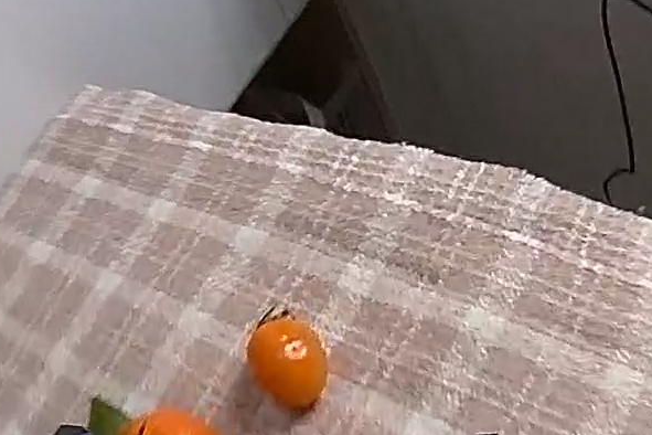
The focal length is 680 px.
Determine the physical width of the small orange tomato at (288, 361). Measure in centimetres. 3.0 centimetres
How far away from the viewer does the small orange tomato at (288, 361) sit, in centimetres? 21.2 centimetres
